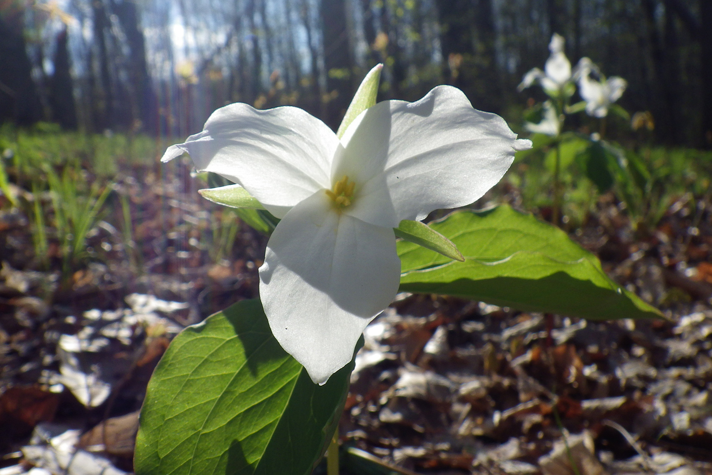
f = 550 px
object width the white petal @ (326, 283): 3.4 centimetres
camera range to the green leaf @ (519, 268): 15.6 centimetres
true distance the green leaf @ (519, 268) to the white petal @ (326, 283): 5.7 centimetres
